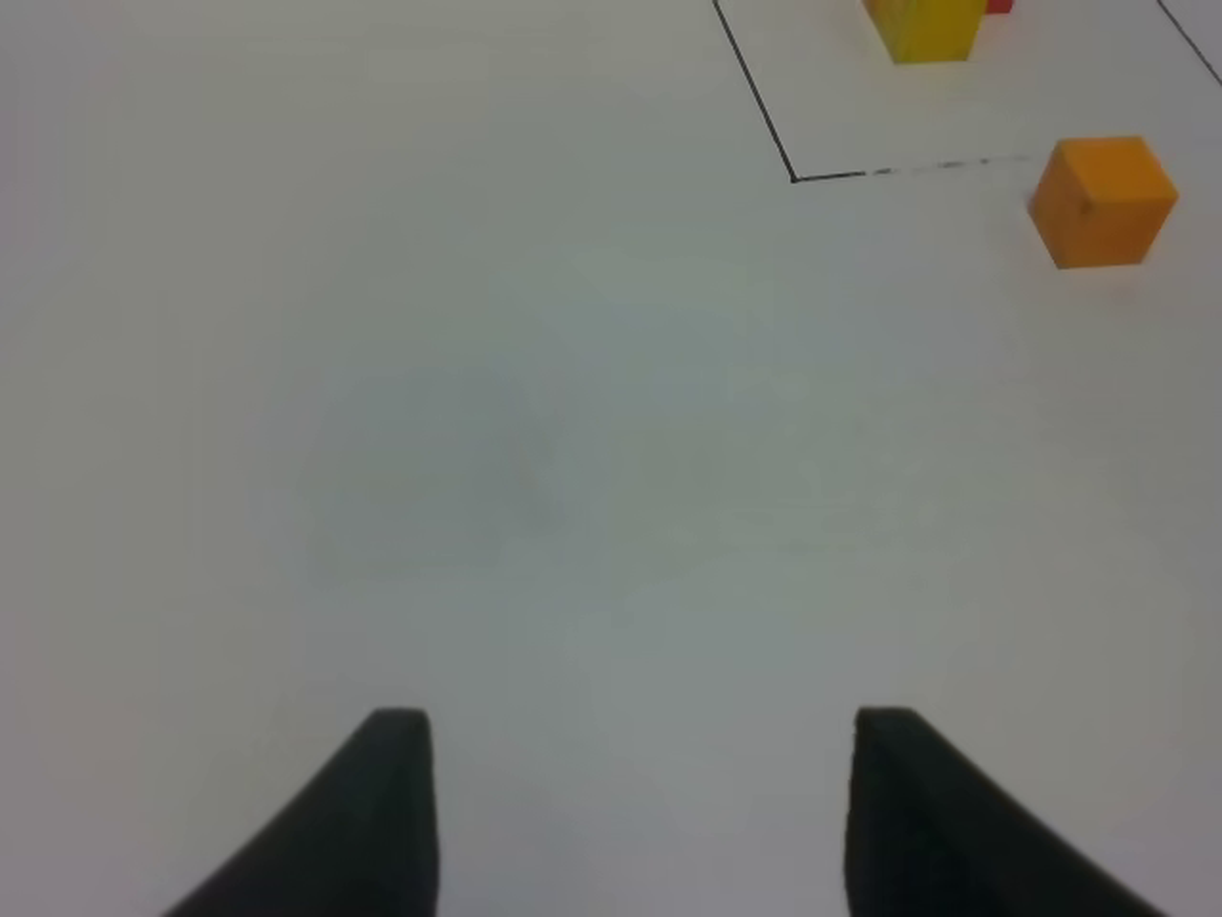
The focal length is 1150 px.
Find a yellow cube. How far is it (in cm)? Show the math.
Position in the image: (923, 29)
Opposite edges: (879, 31), (976, 31)
Size in pixels = 976 - 879 = 97 px
Real size ≈ 5.0 cm
Depth = focal length × real size / size in pixels = 1150 × 5.0 / 97 = 59.3 cm
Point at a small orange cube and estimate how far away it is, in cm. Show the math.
Position in the image: (1104, 199)
Opposite edges: (1032, 202), (1175, 202)
Size in pixels = 1175 - 1032 = 143 px
Real size ≈ 6.2 cm
Depth = focal length × real size / size in pixels = 1150 × 6.2 / 143 = 49.9 cm
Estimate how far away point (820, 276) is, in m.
0.512
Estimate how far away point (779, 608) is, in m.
0.408
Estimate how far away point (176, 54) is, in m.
0.582
